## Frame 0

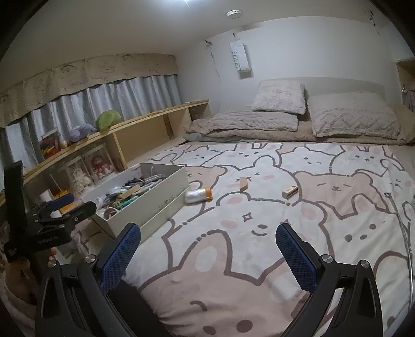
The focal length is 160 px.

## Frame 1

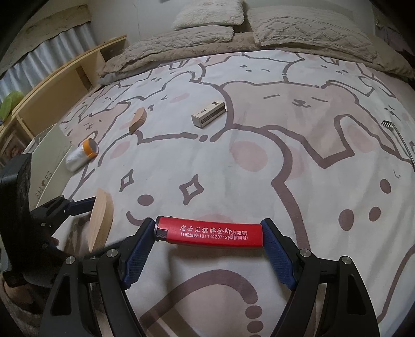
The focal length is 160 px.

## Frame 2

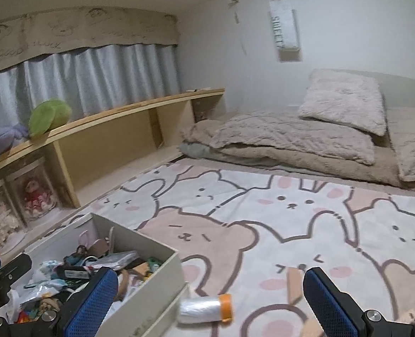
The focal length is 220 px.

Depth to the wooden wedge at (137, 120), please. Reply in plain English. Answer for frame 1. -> Around 28.2 cm.
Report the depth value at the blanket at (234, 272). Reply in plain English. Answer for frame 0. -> 25.2 cm.
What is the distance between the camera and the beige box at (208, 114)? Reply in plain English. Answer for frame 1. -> Roughly 22.2 cm from the viewpoint.
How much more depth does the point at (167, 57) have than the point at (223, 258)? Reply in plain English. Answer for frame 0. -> The point at (167, 57) is farther by 100.8 cm.
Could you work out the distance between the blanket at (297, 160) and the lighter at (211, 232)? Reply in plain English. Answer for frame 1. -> Straight line: 12.1 cm.
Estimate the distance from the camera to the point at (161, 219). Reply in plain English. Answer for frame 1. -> 11.0 cm from the camera.
